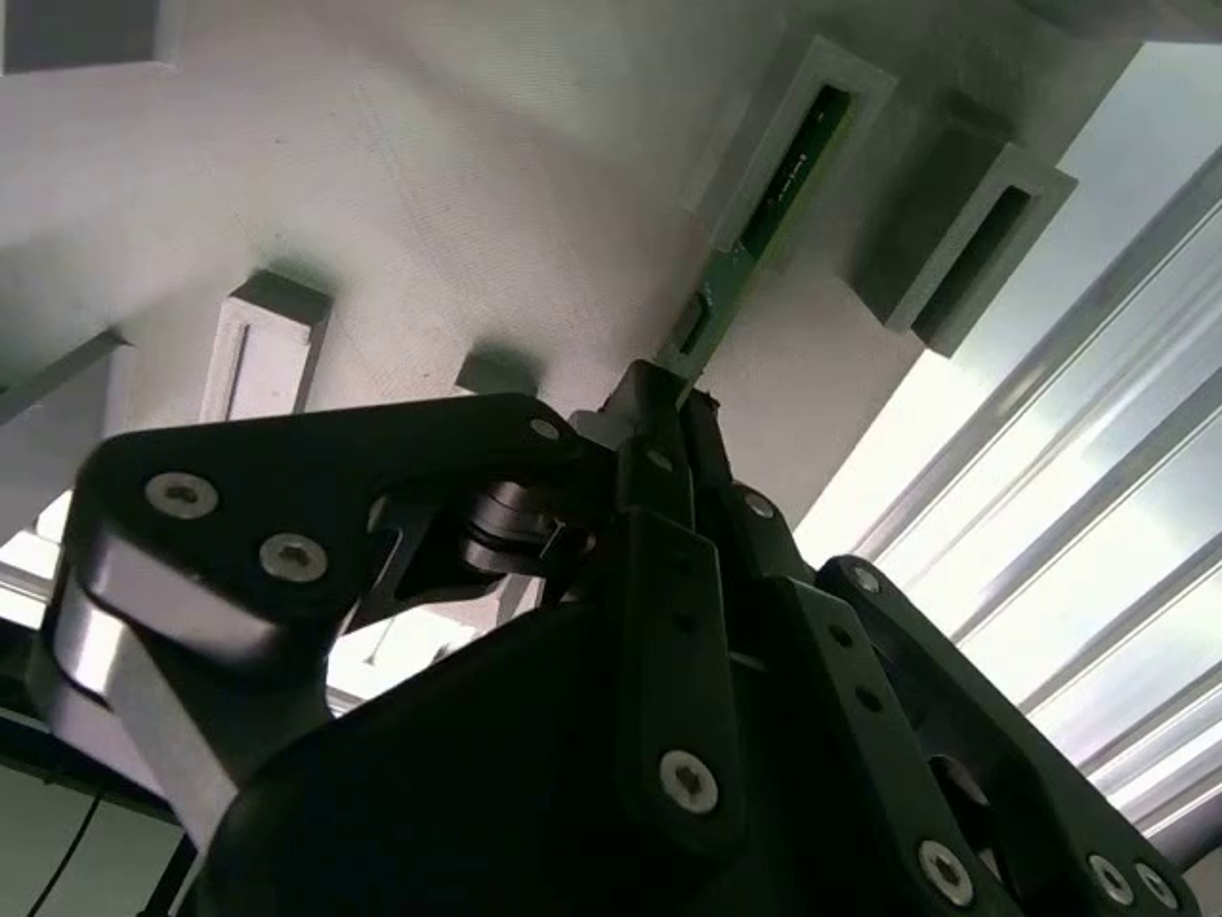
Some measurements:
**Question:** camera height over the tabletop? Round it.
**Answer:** 6 in

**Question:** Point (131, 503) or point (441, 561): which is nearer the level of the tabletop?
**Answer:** point (441, 561)

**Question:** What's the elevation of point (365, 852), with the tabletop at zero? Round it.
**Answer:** 5 in

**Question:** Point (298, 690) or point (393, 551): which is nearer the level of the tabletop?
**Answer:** point (393, 551)

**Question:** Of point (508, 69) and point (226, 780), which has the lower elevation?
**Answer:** point (508, 69)

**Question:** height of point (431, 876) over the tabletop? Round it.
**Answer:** 5 in

